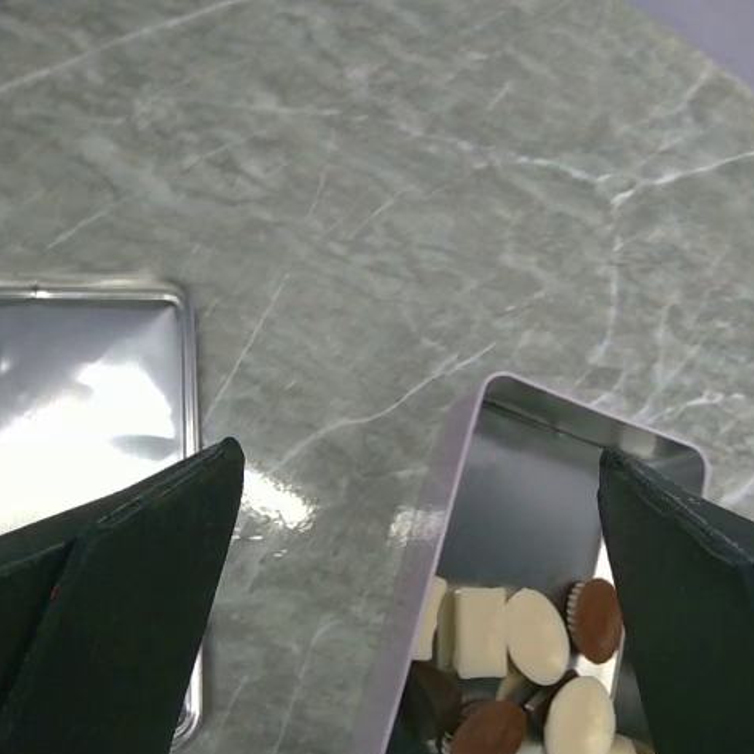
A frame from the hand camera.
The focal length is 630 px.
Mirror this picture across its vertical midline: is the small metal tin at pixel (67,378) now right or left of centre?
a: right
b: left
a
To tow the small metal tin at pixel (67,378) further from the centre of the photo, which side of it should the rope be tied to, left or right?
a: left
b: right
a
